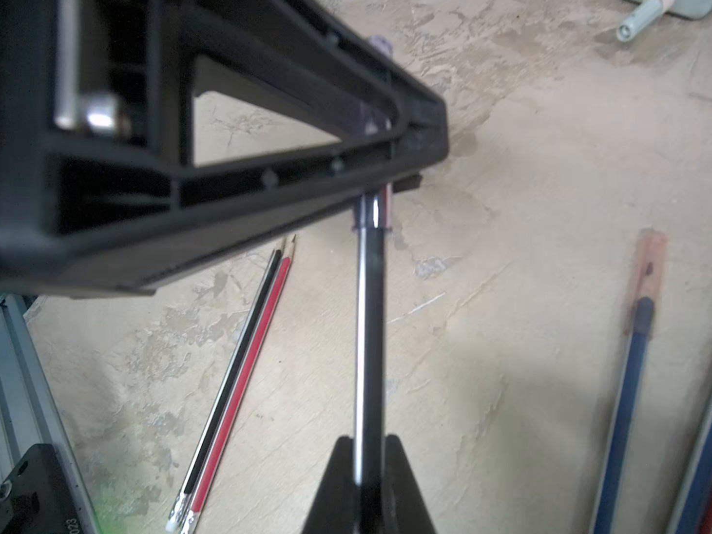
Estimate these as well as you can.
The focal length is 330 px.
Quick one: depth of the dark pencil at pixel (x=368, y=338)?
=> 82 mm
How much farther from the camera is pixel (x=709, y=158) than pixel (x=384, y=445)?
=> 77 mm
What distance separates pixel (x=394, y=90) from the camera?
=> 89 mm
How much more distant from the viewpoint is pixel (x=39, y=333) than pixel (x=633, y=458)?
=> 215 mm
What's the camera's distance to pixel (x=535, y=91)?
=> 213 mm
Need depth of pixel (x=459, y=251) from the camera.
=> 191 mm
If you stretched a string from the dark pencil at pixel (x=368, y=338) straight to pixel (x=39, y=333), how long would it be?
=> 416 mm
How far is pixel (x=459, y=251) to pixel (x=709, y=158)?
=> 126 mm
